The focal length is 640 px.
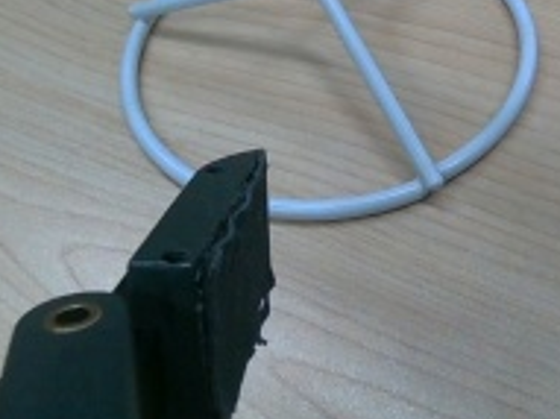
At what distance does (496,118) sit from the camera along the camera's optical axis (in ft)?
0.587

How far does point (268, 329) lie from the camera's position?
16.3 centimetres

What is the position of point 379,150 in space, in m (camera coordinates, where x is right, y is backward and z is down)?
(0.030, -0.185, -0.017)

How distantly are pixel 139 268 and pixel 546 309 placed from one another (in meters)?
0.114

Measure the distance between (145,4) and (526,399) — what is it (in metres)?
0.173

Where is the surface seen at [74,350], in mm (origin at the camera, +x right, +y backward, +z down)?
(-19, -67, 13)

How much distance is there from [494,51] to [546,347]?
99 mm

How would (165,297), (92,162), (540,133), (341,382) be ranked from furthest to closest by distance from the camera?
(92,162) → (540,133) → (341,382) → (165,297)

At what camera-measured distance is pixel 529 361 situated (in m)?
0.147

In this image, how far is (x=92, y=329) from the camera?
7.0 cm

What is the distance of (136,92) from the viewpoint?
209mm

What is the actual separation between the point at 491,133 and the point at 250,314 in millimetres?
114

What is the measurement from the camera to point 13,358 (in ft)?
0.217

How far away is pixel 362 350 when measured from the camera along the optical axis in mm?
156

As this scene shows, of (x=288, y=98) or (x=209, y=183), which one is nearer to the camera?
(x=209, y=183)

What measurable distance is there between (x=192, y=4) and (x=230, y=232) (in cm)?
15.4

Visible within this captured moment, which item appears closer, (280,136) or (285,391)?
(285,391)

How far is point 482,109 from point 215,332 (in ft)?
0.452

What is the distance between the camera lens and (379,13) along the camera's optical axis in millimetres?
216

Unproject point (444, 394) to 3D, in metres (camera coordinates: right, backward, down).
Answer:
(0.038, -0.147, 0.043)

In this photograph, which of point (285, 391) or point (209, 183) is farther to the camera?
point (285, 391)

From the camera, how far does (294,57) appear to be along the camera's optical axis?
0.211 metres

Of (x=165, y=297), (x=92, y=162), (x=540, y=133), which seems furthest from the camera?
(x=92, y=162)
